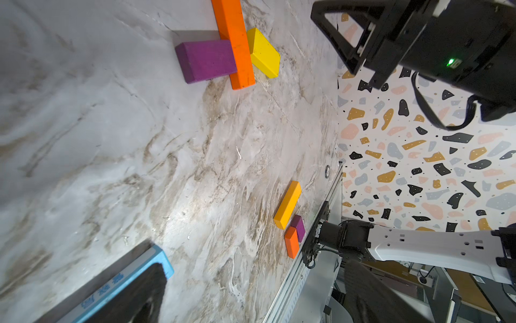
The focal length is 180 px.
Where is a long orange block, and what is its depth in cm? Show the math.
Pixel: (291, 236)
Endpoints: (289, 227), (294, 257)
Apparent span = sqrt((294 - 289)^2 + (257 - 227)^2) = 30 px
Actual span ≈ 6.7 cm
Distance = focal length * actual span / apparent span = 180 * 6.7 / 30 = 40.2 cm
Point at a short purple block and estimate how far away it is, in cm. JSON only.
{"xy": [207, 58], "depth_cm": 16.8}
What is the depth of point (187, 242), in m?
0.190
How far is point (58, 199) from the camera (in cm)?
11.2
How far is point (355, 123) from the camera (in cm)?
63.7
